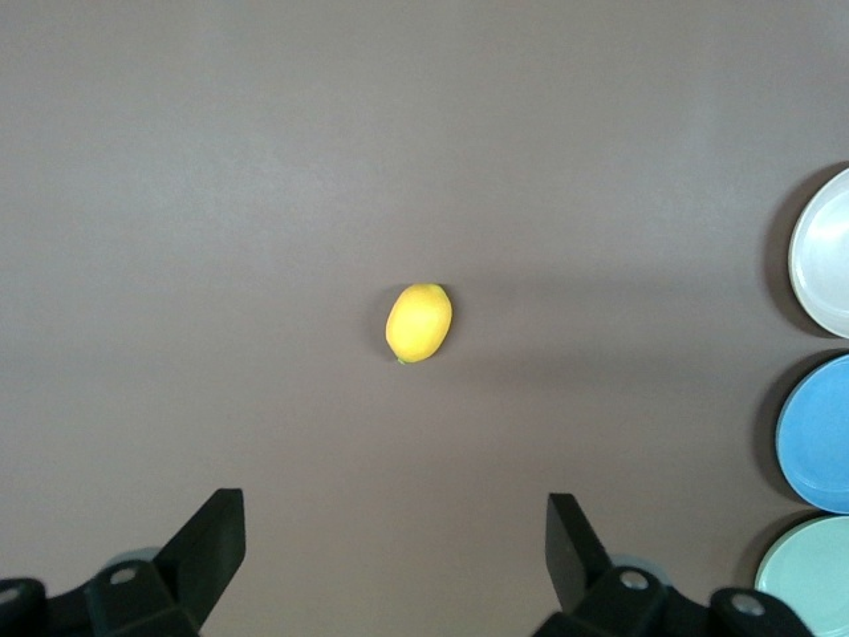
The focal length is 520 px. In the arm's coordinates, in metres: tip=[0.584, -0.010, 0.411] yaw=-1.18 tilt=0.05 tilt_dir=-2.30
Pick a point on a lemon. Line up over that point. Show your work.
Lemon: at (419, 317)
Going straight down, the gripper lands at: (410, 338)
Error right in the picture ≈ 0.010 m
Error up in the picture ≈ 0.021 m
Picture right, in the arm's axes = (cos(yaw), sin(yaw)) = (cos(-1.18), sin(-1.18)) = (0.381, -0.925)
Picture up, in the arm's axes = (-sin(yaw), cos(yaw)) = (0.925, 0.381)
Move = error right × picture right + error up × picture up = 0.010 × (0.381, -0.925) + 0.021 × (0.925, 0.381) = (0.023, -0.001) m
Target = tip + move = (0.584, -0.010) + (0.023, -0.001) = (0.607, -0.011) m
Length of the move = √(0.023² + (-0.001)²) = 0.023 m
Already lined up (within 0.02 m)? 0.023 ≥ 0.02, so no
